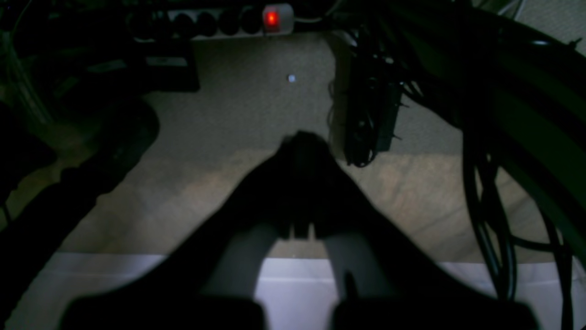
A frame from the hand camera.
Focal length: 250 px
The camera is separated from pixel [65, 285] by 102.8 cm.
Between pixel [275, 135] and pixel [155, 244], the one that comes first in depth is pixel [275, 135].
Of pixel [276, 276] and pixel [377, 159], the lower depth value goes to pixel [377, 159].
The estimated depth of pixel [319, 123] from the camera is 70.1 cm.
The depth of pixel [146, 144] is 72.4 cm.
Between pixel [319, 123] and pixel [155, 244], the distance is 90.5 cm.
